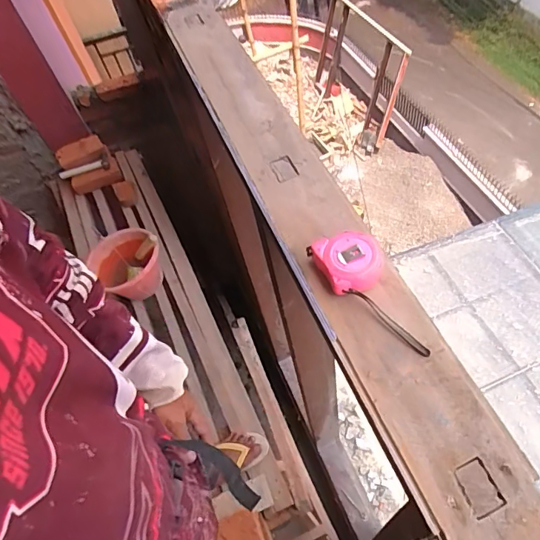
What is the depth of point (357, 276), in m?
0.576
